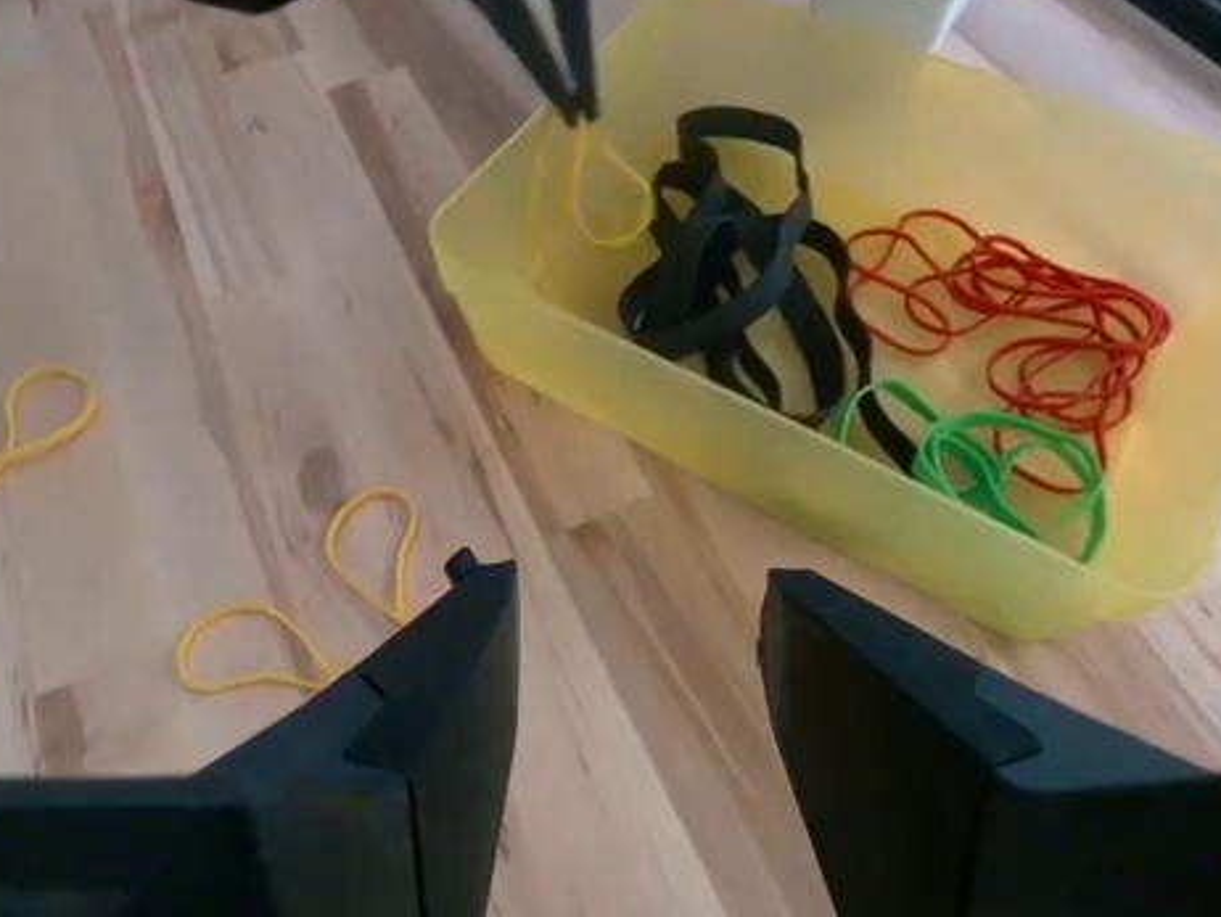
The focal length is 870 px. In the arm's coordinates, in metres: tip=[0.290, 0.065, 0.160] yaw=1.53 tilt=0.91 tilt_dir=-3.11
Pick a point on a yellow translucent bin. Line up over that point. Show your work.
Yellow translucent bin: at (1137, 202)
Where the gripper would land: (654, 808)
Error right in the image ≈ 0.210 m
Error up in the image ≈ 0.228 m
Image right, in the arm's axes = (cos(yaw), sin(yaw)) = (cos(1.53), sin(1.53)) = (0.041, 0.999)
Image up, in the arm's axes = (-sin(yaw), cos(yaw)) = (-0.999, 0.041)
Move = error right · image right + error up · image up = 0.210 · (0.041, 0.999) + 0.228 · (-0.999, 0.041) = (-0.219, 0.219) m
New position = tip + move = (0.290, 0.065) + (-0.219, 0.219) = (0.071, 0.284) m
Distance to move = √((-0.219)² + 0.219²) = 0.310 m
Lined up already (within 0.02 m)? 0.310 ≥ 0.02, so no
